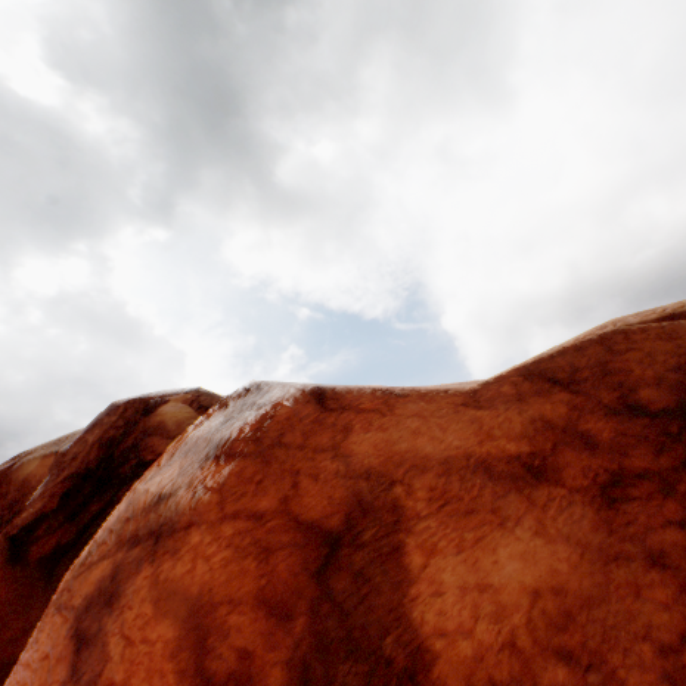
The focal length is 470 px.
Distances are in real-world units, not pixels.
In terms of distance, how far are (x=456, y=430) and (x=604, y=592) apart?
1.52 meters

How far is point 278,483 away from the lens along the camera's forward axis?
3223 millimetres

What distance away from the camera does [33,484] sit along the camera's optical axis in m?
10.2

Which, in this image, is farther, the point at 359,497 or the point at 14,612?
the point at 14,612

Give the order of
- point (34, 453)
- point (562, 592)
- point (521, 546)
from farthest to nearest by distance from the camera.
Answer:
1. point (34, 453)
2. point (521, 546)
3. point (562, 592)

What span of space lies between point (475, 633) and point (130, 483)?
19.2 ft

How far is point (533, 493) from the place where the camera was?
3.09 m

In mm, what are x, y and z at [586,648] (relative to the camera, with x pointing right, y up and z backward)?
(1262, -1594, -2179)

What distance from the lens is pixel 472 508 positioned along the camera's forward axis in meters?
2.97

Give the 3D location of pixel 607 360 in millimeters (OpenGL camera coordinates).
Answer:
(2319, -175, -3924)

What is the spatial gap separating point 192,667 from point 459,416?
8.24 feet

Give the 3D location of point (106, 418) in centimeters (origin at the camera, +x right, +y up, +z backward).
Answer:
(-415, -142, -879)

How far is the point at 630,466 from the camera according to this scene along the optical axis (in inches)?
128

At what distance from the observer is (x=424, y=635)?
2.14 meters

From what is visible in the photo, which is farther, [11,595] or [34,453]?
[34,453]

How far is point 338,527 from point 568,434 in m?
2.04

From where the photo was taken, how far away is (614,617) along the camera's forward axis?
2.31 metres

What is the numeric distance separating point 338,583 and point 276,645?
0.40 m

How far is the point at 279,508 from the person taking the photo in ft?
9.80

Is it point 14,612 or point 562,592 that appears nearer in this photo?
point 562,592

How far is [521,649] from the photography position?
6.99ft

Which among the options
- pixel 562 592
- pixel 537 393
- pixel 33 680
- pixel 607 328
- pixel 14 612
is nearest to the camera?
pixel 562 592

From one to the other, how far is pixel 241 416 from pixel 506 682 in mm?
2930
